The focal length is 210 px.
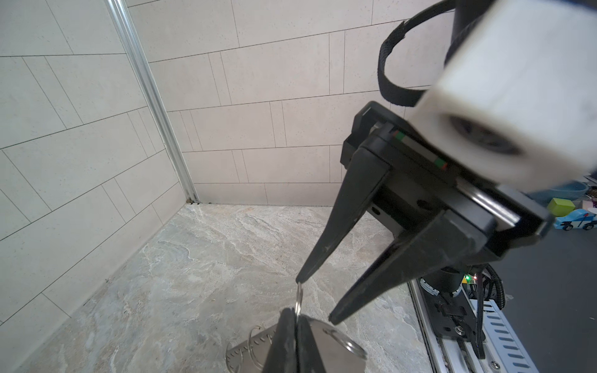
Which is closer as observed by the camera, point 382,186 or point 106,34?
point 382,186

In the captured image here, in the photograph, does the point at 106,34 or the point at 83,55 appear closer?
the point at 83,55

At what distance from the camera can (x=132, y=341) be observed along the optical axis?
40.6cm

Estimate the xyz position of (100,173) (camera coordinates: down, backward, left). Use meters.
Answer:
(-0.062, -0.546, 0.488)

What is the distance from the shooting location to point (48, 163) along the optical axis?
451 mm

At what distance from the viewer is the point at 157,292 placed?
492mm

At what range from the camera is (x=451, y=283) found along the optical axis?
0.376 m

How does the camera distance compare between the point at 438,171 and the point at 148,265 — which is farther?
the point at 148,265

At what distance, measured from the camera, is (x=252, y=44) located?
562 mm

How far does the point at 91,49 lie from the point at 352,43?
65.4cm

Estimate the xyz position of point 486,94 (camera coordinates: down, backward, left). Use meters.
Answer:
(-0.021, -0.044, -0.042)

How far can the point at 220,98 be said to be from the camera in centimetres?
64.8

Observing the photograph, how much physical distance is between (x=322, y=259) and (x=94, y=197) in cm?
65.9

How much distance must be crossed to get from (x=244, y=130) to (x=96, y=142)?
386 millimetres

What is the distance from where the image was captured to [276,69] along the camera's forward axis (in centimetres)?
57.8

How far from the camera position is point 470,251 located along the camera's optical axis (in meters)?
0.093

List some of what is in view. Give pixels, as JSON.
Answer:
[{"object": "keyring", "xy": [299, 300]}]

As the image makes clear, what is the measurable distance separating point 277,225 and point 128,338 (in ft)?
1.328
